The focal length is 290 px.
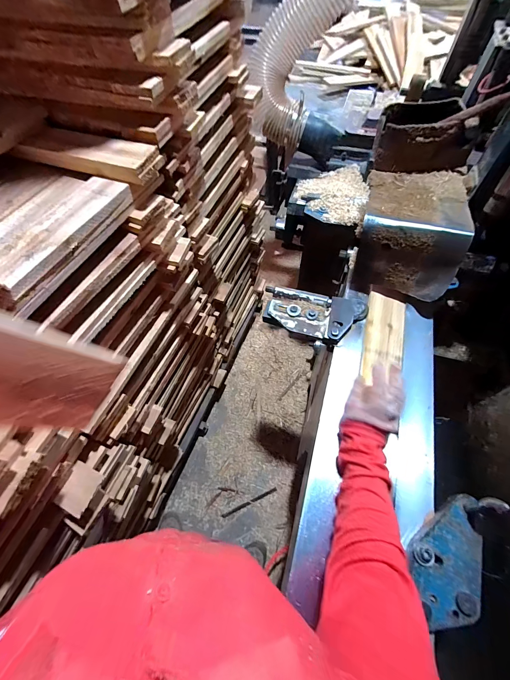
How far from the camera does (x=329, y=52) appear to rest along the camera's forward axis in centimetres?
176.4

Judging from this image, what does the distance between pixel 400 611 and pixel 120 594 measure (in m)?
0.289

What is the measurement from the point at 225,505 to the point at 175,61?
1.353 m

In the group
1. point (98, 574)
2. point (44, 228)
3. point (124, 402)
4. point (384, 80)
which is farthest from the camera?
point (384, 80)

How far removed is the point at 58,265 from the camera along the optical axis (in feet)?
1.482

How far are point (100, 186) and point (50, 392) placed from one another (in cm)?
43.6

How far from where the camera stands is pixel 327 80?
158.7cm

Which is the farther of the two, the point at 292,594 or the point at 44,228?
the point at 44,228

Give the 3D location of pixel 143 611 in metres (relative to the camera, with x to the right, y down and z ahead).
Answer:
(-0.082, 0.200, 0.213)

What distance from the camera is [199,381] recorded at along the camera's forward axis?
3.843 ft

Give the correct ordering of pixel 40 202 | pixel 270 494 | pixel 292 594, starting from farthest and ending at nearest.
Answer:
pixel 270 494
pixel 40 202
pixel 292 594

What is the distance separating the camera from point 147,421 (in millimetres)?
823

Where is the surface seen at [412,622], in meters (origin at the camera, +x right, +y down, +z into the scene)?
(0.164, 0.294, 0.303)

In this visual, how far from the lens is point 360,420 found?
0.475 metres

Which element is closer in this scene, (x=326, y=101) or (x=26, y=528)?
(x=26, y=528)

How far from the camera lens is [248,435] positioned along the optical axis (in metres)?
1.339

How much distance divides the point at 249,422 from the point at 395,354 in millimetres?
892

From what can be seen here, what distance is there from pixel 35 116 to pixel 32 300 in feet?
1.425

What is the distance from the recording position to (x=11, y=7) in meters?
0.477

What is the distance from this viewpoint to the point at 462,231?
55.8 cm

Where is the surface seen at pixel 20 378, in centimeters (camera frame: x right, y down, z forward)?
(-18.7, 3.1, 23.1)

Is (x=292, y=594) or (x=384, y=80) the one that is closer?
(x=292, y=594)

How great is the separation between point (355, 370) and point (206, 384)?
0.784 meters
